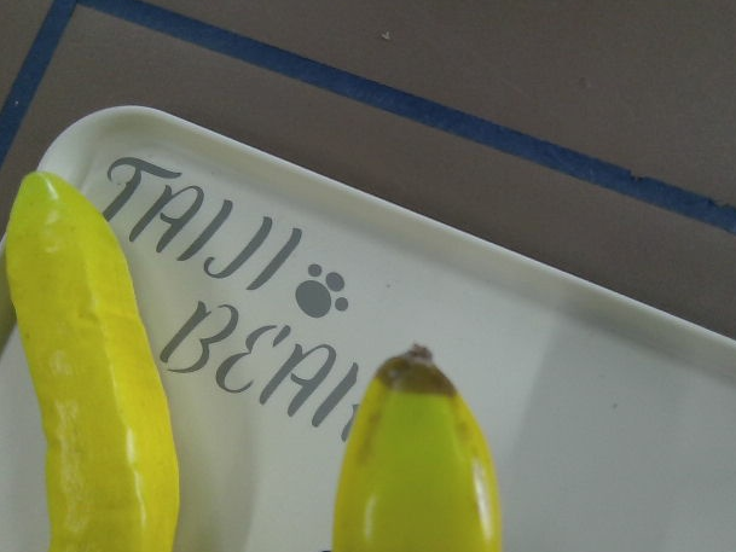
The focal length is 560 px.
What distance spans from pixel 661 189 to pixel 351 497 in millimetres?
164

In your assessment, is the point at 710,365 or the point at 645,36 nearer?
the point at 710,365

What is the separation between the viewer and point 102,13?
0.744ft

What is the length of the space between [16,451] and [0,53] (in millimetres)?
156

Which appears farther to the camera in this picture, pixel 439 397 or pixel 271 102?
pixel 271 102

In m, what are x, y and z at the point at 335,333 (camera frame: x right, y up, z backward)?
(-0.012, -0.021, -0.205)

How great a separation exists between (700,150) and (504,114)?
2.97 inches

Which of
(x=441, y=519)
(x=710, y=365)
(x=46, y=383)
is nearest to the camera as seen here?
(x=441, y=519)

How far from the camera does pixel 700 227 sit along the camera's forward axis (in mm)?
210

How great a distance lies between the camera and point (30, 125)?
221 mm

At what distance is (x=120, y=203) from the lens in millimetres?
214

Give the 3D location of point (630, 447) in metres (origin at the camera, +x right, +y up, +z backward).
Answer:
(0.093, -0.061, -0.198)

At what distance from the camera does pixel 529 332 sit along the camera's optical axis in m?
0.20

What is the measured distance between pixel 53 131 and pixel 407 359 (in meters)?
0.16

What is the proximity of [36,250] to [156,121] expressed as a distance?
2.53 inches

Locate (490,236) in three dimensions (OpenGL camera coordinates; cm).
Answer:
(4.6, 1.5, -21.1)

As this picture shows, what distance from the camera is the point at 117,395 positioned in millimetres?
173

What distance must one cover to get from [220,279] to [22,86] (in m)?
0.11

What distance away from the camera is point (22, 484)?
0.20m

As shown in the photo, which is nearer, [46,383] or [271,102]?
[46,383]

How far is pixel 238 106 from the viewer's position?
0.722 feet

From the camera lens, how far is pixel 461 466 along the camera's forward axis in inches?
5.30

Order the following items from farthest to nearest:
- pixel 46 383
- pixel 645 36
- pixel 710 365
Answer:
pixel 645 36 → pixel 710 365 → pixel 46 383
